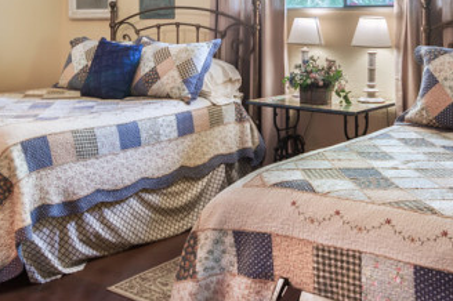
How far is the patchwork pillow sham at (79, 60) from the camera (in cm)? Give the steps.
Edge pixels: (86, 37), (68, 90)
Physical size ≈ 37.7 cm
Size in the image = √((86 - 68)² + (90 - 37)²) = 56 px
Focal length ≈ 670 px
Distance from the camera = focal length × physical size / size in the image = 670 × 37.7 / 56 = 451.1 cm
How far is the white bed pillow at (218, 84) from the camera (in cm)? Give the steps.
Edge pixels: (219, 59), (219, 104)
Physical size ≈ 29.9 cm
Size in the image = 104 - 59 = 45 px
Distance from the camera = focal length × physical size / size in the image = 670 × 29.9 / 45 = 445.2 cm
